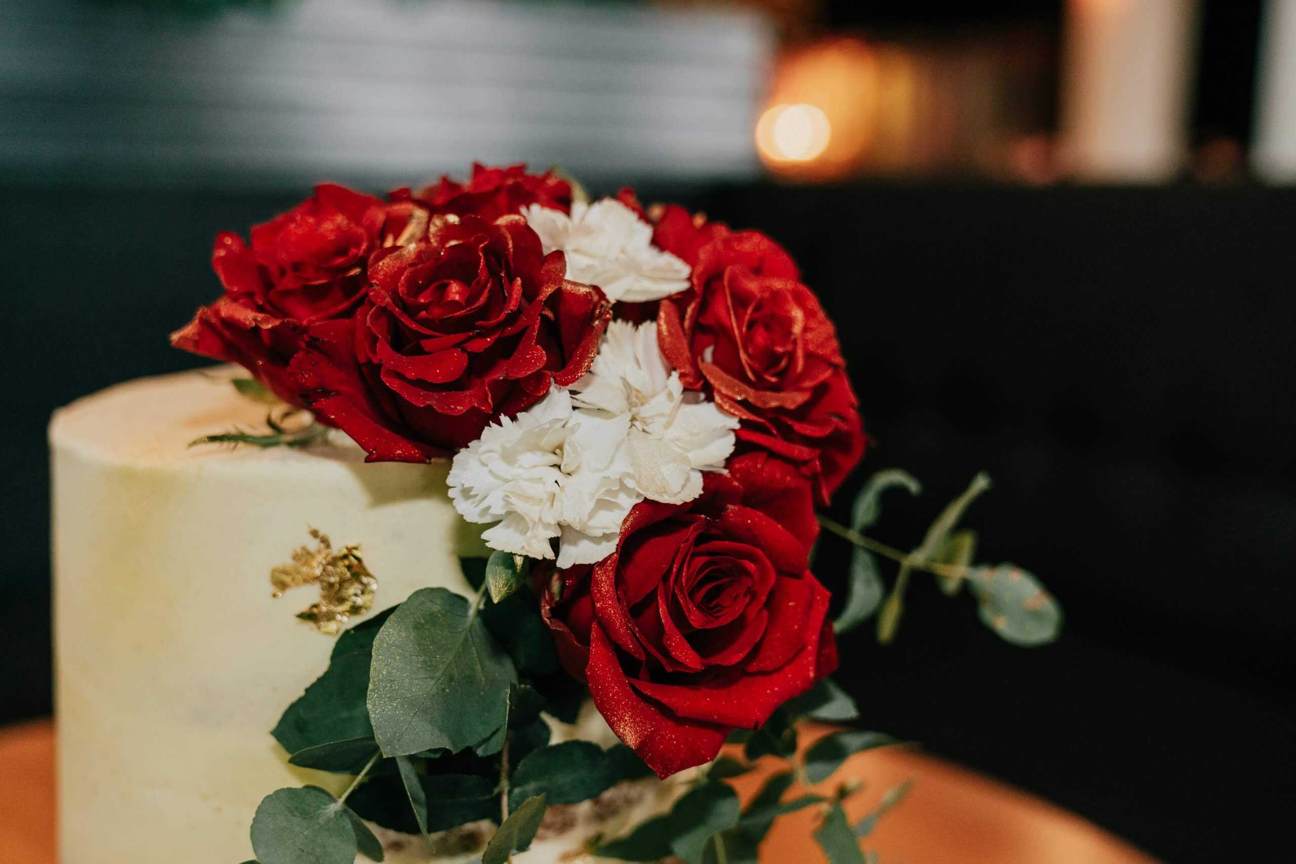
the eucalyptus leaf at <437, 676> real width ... 3.5 cm
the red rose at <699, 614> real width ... 6.9 cm
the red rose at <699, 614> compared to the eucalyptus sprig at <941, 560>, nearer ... the red rose
